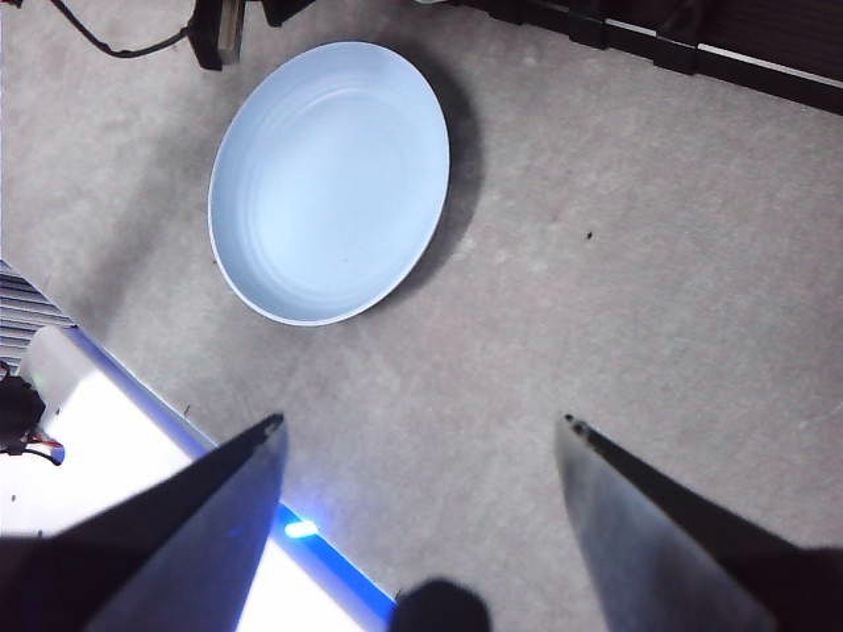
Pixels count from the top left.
**Question:** How far away does the blue plate at pixel [329, 179] sit from the point where this was shot?
1) 17 inches 2) 34 inches 3) 69 inches
**Answer:** 1)

**Question:** Tell me whether the blue plate at pixel [329, 179] is left or right of the end effector.
1) left 2) right
**Answer:** 1)

